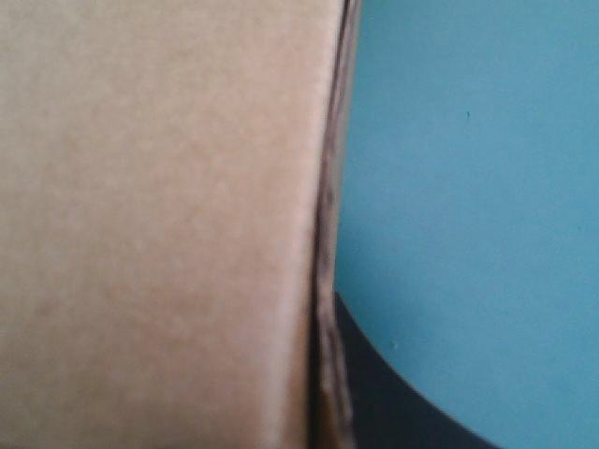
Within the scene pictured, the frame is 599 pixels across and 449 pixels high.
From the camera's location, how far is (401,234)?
31.9 centimetres

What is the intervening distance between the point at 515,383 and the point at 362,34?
0.263 metres

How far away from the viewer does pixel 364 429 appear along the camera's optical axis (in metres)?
0.064

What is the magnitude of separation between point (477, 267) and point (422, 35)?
172 mm

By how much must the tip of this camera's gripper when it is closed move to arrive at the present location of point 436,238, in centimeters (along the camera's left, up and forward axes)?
(-9.2, 0.8, 19.3)

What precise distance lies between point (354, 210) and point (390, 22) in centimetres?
14.4

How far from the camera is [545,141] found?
31.6 cm

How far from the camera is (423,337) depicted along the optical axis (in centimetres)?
30.5

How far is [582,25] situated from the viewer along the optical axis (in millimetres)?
326

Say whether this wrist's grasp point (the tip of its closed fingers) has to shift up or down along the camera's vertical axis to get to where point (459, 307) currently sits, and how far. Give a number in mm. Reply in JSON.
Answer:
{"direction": "down", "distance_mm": 37}

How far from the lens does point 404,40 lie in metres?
0.344

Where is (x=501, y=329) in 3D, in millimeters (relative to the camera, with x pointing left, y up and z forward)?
(-130, -82, 299)

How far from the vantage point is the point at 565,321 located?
295 millimetres

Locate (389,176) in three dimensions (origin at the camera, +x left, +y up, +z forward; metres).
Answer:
(-0.065, 0.019, 0.327)

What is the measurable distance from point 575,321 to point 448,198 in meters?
0.108

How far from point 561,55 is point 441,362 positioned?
8.90 inches

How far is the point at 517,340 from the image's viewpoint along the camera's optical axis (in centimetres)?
29.7

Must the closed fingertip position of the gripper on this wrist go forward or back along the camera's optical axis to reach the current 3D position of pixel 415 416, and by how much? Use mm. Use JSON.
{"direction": "back", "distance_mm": 55}

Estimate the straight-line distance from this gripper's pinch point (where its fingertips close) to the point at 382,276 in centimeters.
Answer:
20.2

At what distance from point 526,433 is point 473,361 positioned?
5.1 centimetres

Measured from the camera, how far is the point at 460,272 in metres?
0.309

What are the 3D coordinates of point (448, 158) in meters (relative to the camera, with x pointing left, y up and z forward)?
(-0.105, 0.031, 0.324)
